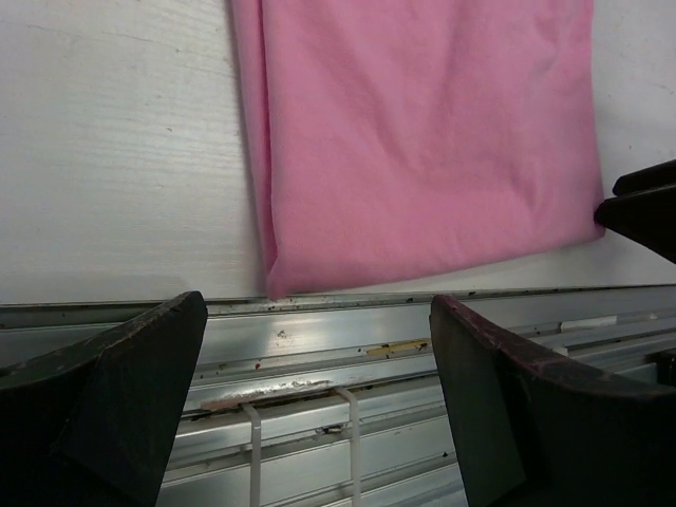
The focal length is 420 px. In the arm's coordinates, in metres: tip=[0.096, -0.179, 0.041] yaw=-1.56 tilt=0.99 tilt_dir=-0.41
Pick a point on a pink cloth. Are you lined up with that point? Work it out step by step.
Pink cloth: at (420, 134)
Going straight down, the gripper lands at: (295, 299)
Offset right in the picture ≈ 0.066 m
Offset up in the picture ≈ 0.073 m
Picture right, in the arm's axes = (cos(yaw), sin(yaw)) = (cos(-1.56), sin(-1.56)) = (0.011, -1.000)
Picture up, in the arm's axes = (-sin(yaw), cos(yaw)) = (1.000, 0.011)
Move = offset right × picture right + offset up × picture up = 0.066 × (0.011, -1.000) + 0.073 × (1.000, 0.011) = (0.074, -0.065) m
Goal = tip + move = (0.096, -0.179) + (0.074, -0.065) = (0.170, -0.244) m
Distance to move = √(0.074² + (-0.065)²) = 0.098 m
Lined up (within 0.02 m)? 0.098 ≥ 0.02, so no
